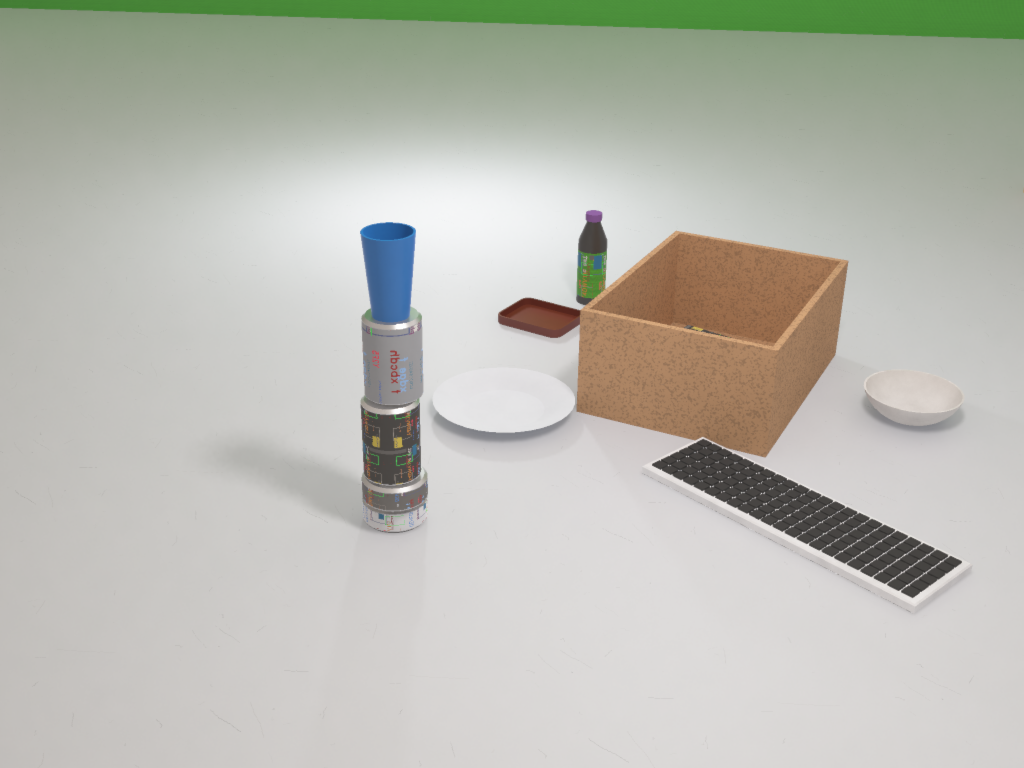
[INFO] the cup at column 389, row 268 → the tray at column 540, row 317 length (cm): 80
[INFO] larger camera distance pixel column 738, row 590 or the tray at column 540, row 317: tray at column 540, row 317
[INFO] camera range to the bowl at column 913, row 396 (cm): 198
